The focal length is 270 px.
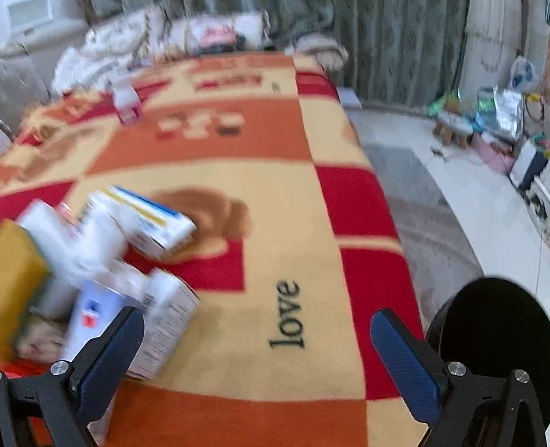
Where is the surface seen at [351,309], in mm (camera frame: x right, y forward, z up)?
(59, 193, -64)

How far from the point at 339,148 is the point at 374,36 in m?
1.836

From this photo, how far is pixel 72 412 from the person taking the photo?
4.1 centimetres

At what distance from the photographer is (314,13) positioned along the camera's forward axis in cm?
137.7

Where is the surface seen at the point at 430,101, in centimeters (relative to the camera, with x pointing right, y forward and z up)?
(133.2, 185.6, 103.4)

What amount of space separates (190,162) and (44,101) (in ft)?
5.053

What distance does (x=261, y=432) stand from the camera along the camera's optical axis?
13.1 cm

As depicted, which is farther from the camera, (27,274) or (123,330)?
(27,274)

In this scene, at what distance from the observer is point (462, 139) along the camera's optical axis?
55.13 inches

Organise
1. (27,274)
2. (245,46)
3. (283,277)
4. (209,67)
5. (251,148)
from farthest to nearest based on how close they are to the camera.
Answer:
1. (245,46)
2. (209,67)
3. (251,148)
4. (283,277)
5. (27,274)

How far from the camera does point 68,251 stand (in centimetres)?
16.2

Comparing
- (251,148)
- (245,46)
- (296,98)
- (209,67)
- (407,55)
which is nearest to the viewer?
(251,148)

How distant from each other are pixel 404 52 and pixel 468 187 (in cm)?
119.5

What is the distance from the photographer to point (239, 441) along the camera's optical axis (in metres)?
0.125

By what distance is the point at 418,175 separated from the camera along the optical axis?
1173 millimetres

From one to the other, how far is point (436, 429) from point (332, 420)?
4.63 inches

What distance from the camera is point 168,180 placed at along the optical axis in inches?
12.14

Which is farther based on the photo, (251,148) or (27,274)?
(251,148)

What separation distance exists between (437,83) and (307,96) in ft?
6.514

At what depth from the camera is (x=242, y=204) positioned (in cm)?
27.5

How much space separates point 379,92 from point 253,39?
111.8 centimetres

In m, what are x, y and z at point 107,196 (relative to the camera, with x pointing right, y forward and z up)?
(-0.179, 0.252, 0.031)

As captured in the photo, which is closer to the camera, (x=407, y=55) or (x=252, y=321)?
(x=252, y=321)
